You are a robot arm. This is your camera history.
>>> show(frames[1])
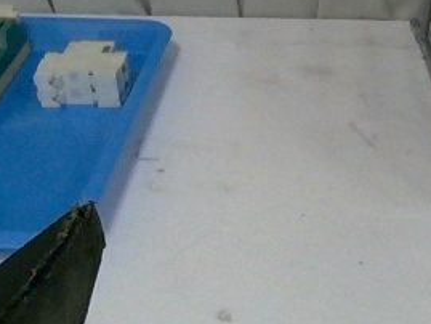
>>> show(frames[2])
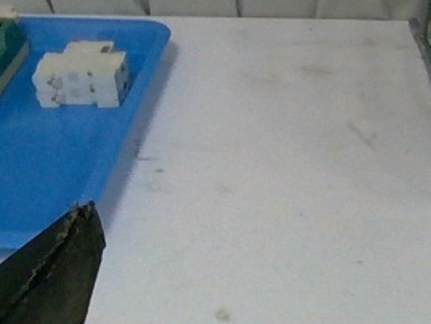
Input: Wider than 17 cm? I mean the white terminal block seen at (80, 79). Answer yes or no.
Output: No.
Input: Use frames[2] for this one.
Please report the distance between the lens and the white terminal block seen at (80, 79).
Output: 56.7 cm.
